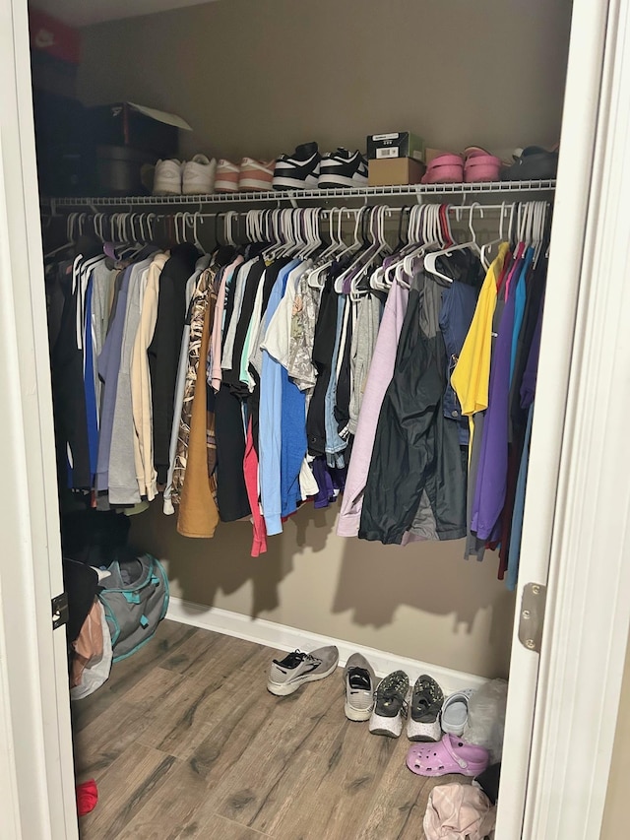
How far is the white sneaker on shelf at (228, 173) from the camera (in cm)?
234.8
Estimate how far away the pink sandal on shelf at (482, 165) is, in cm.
199.6
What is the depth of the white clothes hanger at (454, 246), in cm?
193.2
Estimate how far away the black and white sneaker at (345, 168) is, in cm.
218.4
